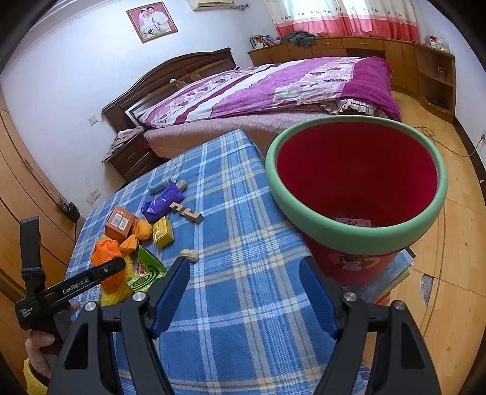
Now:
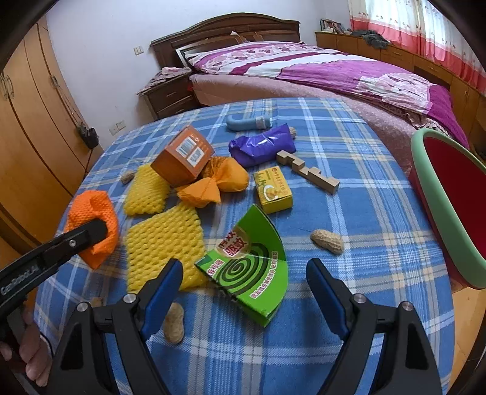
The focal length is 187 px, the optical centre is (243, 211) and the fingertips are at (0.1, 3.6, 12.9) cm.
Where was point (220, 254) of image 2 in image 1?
[137, 275]
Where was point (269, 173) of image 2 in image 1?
[159, 222]
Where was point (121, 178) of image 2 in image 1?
[95, 245]
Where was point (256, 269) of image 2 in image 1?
[150, 279]
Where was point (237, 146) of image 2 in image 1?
[145, 210]
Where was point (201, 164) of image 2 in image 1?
[128, 227]
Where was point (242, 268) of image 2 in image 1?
[144, 280]
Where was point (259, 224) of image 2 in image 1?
[146, 256]
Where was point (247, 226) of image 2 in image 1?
[142, 258]
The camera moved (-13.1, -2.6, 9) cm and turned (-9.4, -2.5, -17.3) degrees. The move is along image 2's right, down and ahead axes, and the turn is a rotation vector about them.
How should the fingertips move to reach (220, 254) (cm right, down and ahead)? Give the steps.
In image 1: (137, 275)
Lens distortion: too large to triangulate
Depth by eye ~ 13.5 cm
Right of the camera = (x - centre x) * depth / focal length = (220 - 243) * 13.5 / 187 = -1.7 cm
Down from the camera = (y - centre y) * depth / focal length = (254 - 211) * 13.5 / 187 = 3.1 cm
From the fingertips = (right, down, depth) - fingertips = (-1.7, 3.1, 13.5) - (0.1, 3.6, 12.9) = (-1.8, -0.5, 0.6) cm
If I closed now, would that point be between the fingertips? maybe
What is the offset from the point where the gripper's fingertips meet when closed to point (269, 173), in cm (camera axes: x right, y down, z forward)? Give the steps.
In image 1: (159, 222)
Lens distortion: too large to triangulate
Depth by eye ~ 16.9 cm
Right of the camera = (x - centre x) * depth / focal length = (269 - 243) * 16.9 / 187 = 2.3 cm
Down from the camera = (y - centre y) * depth / focal length = (173 - 211) * 16.9 / 187 = -3.4 cm
From the fingertips = (right, down, depth) - fingertips = (2.3, -3.4, 16.9) - (0.1, 3.6, 12.9) = (2.2, -7.0, 4.0) cm
If I closed now, would that point be between the fingertips? no
